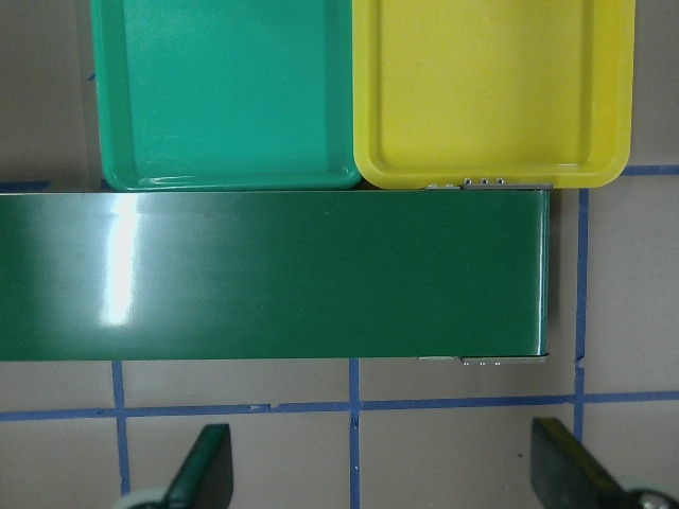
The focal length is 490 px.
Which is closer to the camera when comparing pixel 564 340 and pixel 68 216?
pixel 68 216

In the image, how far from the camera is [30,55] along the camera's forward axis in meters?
0.48

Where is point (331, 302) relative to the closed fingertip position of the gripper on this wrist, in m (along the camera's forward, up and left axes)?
(0.275, 0.015, 0.021)

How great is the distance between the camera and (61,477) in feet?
1.72

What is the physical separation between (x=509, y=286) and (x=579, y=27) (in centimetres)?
27.1

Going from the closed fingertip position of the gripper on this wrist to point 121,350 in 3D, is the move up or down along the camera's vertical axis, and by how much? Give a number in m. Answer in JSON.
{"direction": "down", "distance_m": 0.027}

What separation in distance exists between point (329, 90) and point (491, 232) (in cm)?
20.9

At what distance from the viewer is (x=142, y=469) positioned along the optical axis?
1.721 ft

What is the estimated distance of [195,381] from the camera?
0.52m

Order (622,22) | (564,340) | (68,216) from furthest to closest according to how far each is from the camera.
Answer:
(564,340) > (622,22) > (68,216)

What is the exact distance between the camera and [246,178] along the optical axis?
0.49 metres

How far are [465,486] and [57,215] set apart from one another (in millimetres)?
484

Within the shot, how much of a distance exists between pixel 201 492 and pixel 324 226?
0.33m

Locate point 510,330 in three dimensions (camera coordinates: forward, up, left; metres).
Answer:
(0.439, -0.067, -0.150)

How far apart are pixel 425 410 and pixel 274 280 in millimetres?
224

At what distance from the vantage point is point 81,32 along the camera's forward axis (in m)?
0.48

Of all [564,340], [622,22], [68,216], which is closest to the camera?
[68,216]

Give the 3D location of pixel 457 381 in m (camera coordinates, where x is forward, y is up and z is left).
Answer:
(0.519, -0.133, -0.122)

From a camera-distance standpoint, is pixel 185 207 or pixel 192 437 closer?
pixel 185 207

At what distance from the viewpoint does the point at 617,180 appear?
0.50 metres

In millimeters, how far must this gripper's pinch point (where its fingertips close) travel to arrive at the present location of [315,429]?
386

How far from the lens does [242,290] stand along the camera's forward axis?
0.43 meters

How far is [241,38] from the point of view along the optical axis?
480 mm

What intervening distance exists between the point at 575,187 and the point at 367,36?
242 mm

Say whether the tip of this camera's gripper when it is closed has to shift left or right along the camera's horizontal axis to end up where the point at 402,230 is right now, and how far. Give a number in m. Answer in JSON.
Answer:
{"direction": "right", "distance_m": 0.041}

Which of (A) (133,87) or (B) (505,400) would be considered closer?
(A) (133,87)

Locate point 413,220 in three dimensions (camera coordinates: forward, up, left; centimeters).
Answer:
(43.0, 3.0, -6.2)
